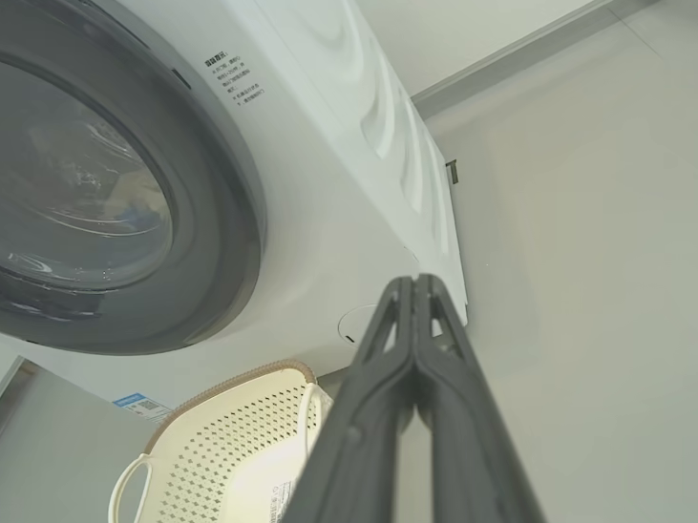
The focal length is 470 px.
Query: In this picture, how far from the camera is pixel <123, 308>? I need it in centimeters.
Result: Its depth is about 53.2 centimeters.
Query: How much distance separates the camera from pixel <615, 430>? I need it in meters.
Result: Its depth is about 0.470 meters.
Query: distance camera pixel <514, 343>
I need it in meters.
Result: Looks like 0.611 meters.
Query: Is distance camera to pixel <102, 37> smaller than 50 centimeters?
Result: Yes.
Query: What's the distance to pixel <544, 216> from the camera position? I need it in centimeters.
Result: Looks like 71.3 centimeters.
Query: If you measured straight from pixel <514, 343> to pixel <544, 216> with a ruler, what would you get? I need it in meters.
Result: It comes to 0.225 meters.
